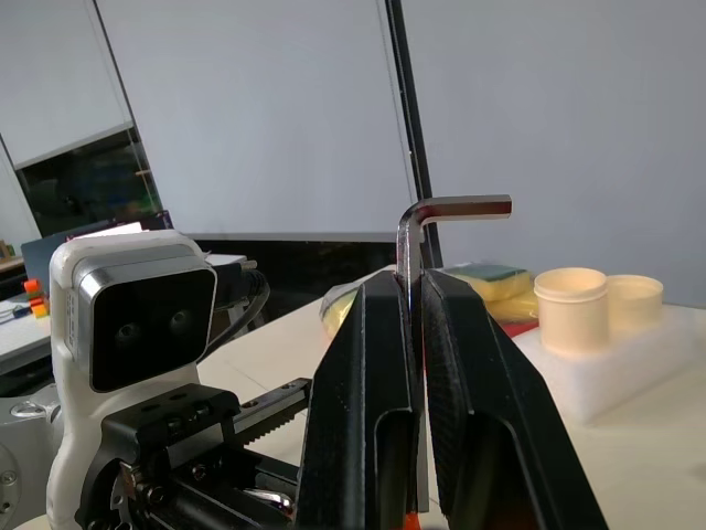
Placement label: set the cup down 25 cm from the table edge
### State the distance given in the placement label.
25 cm

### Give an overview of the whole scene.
A gripper with black jaws is in the foreground over a light-coloured tabletop, with a white camera-like device beside it. Cream-coloured cups and some yellow and green items sit on the table to the right. Pale panels with dark frames fill the background.

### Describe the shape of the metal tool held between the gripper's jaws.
It is a thin rod bent into an L shape.

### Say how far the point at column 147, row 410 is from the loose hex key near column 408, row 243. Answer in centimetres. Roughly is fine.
11 cm.

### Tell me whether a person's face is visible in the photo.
No, no person's face is visible in the photo.

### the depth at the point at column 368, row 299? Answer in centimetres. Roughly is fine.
8 cm.

